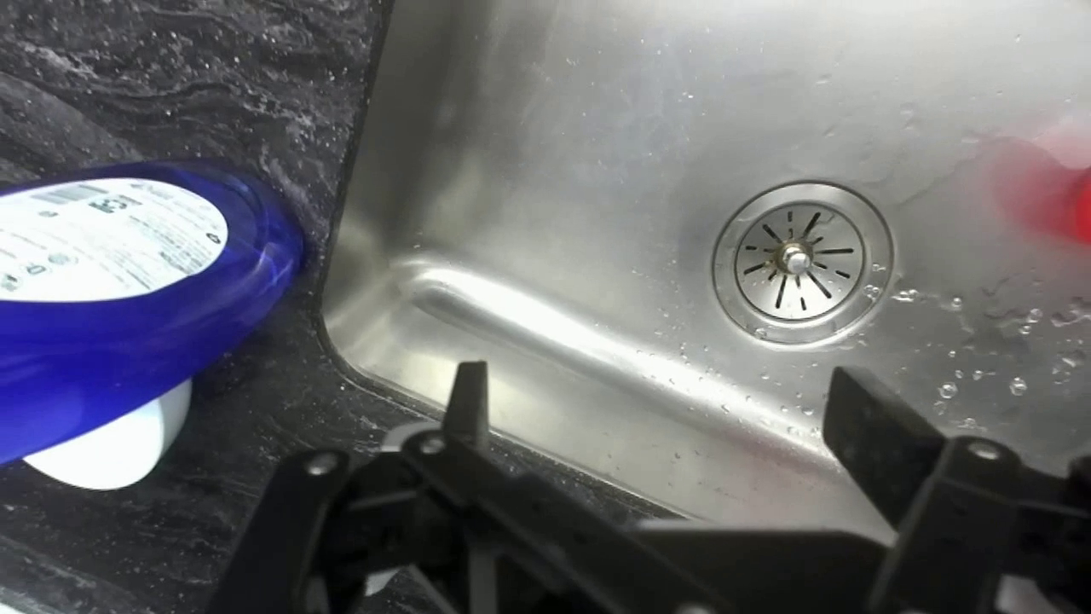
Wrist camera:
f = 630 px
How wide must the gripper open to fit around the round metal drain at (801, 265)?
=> 112 millimeters
